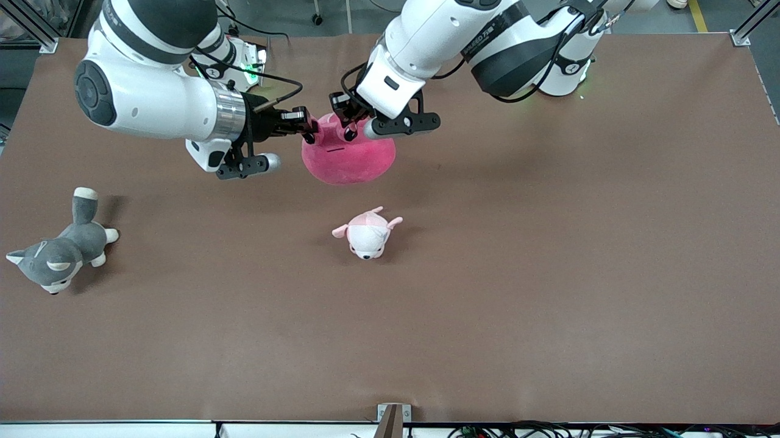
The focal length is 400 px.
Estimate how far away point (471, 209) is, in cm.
114.8
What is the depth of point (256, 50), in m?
1.351
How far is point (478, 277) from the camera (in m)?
1.073
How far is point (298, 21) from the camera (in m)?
2.486
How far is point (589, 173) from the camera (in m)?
1.178
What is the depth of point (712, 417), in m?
0.942
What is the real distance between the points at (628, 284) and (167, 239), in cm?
126.2
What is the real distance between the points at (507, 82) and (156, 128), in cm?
43.6
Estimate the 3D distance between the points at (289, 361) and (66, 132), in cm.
101.7
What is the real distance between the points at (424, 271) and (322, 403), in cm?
41.6
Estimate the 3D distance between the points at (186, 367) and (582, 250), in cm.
108.0
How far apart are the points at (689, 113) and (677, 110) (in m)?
0.034
